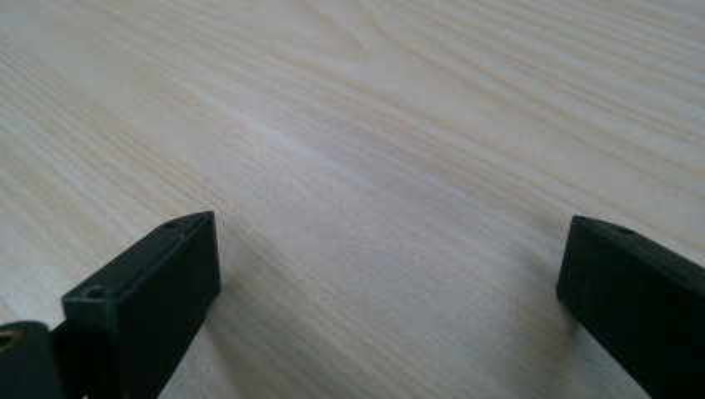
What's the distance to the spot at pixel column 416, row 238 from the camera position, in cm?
Looks like 11 centimeters.

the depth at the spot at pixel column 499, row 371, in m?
Somewhere near 0.09 meters.

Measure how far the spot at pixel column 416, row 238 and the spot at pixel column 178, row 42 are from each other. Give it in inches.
Best guess: 5 inches.

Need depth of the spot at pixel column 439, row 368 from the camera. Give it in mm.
About 90 millimeters.

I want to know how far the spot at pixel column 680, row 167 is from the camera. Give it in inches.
It's 5 inches away.

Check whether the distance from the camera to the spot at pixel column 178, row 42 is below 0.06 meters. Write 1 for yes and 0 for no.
0

